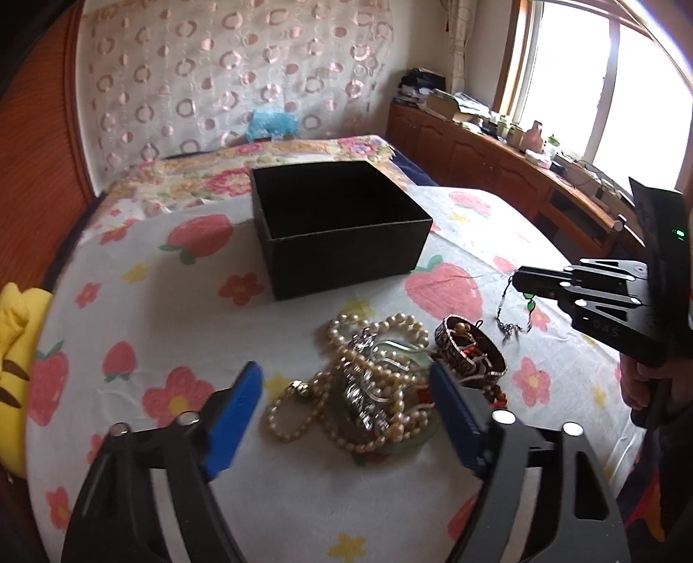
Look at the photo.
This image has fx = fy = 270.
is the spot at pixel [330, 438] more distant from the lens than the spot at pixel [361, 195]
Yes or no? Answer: no
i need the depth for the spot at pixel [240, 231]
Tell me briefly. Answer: Estimated at 25.2 cm.
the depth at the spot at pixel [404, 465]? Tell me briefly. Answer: That's 12.8 cm.
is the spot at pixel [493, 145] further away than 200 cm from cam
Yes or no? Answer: no
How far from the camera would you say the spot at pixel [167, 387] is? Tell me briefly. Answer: I'd estimate 13.8 cm.
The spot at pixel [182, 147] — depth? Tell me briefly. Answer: I'd estimate 147.0 cm.
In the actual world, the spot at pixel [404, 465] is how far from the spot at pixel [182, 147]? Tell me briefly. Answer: Estimated: 217.5 cm.
